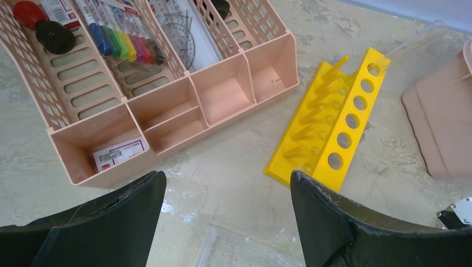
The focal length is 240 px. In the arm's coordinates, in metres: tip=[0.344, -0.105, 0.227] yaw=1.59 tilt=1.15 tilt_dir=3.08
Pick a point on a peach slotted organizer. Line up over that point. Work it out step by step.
Peach slotted organizer: at (222, 100)
Spot straight below the gripper: (207, 196)
Offset right in the picture ≈ 0.016 m
Offset up in the picture ≈ 0.139 m
Picture right, in the arm's axes = (cos(yaw), sin(yaw)) = (cos(1.59), sin(1.59)) = (-0.019, 1.000)
Picture up, in the arm's axes = (-sin(yaw), cos(yaw)) = (-1.000, -0.019)
Move = offset right · picture right + offset up · picture up = 0.016 · (-0.019, 1.000) + 0.139 · (-1.000, -0.019) = (-0.139, 0.013) m
New position = tip + move = (0.344, -0.105) + (-0.139, 0.013) = (0.205, -0.092) m
Distance to move = √((-0.139)² + 0.013²) = 0.140 m
Lined up before moving (within 0.02 m)? 0.140 ≥ 0.02, so no
